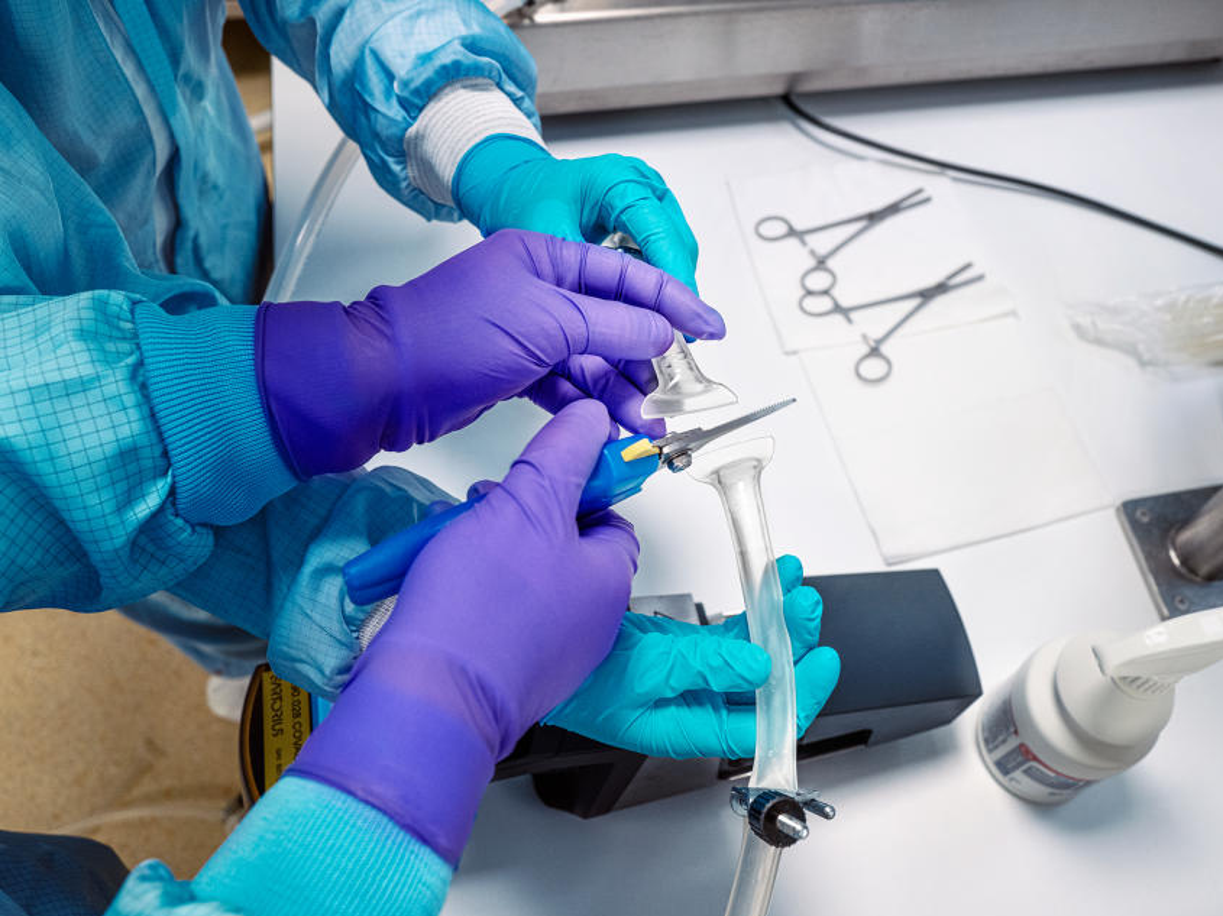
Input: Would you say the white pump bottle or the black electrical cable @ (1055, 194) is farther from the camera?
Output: The black electrical cable
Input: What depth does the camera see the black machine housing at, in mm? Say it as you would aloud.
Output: Six hundred sixty-one millimetres
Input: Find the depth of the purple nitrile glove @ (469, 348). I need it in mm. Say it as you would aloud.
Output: Six hundred forty-one millimetres
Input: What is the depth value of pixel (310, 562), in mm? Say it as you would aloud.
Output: Six hundred forty-seven millimetres
